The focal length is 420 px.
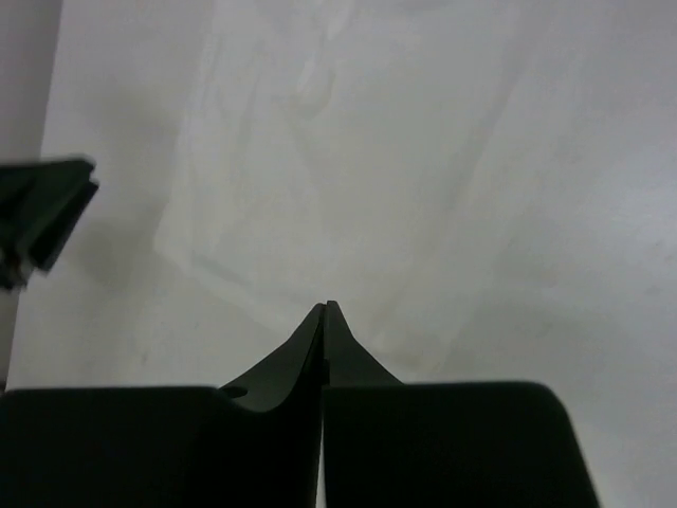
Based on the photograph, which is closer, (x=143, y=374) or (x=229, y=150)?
(x=229, y=150)

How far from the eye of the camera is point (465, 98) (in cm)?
26.2

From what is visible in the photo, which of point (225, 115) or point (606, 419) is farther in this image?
point (225, 115)

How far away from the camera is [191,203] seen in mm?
387

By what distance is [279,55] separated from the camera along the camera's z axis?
13.43 inches

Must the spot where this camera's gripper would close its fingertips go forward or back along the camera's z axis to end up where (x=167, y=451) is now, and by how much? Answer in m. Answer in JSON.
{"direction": "back", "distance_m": 0.118}

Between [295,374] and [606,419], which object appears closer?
[295,374]

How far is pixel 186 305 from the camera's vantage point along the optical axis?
384 mm

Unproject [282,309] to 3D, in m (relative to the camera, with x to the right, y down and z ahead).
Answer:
(-0.045, 0.041, 0.327)

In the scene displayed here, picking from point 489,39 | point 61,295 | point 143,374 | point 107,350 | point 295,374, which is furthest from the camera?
point 61,295

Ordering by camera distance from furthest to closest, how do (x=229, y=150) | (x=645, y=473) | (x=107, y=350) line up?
(x=107, y=350), (x=229, y=150), (x=645, y=473)

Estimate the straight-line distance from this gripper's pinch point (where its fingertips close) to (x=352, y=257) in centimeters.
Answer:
15.1

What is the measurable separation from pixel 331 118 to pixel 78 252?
35.9cm

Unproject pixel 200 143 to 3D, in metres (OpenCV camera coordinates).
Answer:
(-0.130, -0.106, 0.385)

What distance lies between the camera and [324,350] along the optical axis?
0.331 ft

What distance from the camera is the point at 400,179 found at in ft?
0.927

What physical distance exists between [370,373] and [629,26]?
248 millimetres

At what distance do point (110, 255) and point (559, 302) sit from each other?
433 millimetres

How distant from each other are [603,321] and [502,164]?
0.340 ft

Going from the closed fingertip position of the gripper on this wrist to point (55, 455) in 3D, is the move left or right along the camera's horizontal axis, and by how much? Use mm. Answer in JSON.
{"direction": "left", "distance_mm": 16}

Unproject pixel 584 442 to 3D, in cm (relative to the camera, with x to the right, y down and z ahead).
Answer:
(13.2, 10.0, 22.2)

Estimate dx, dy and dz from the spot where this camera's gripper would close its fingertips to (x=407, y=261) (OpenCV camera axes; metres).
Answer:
(0.050, -0.017, 0.128)

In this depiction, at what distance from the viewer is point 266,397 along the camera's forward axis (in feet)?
0.234

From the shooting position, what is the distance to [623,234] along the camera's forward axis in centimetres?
21.7

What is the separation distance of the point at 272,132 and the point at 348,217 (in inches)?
4.09

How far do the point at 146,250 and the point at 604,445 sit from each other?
0.405 m

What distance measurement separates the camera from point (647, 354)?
21.0 cm
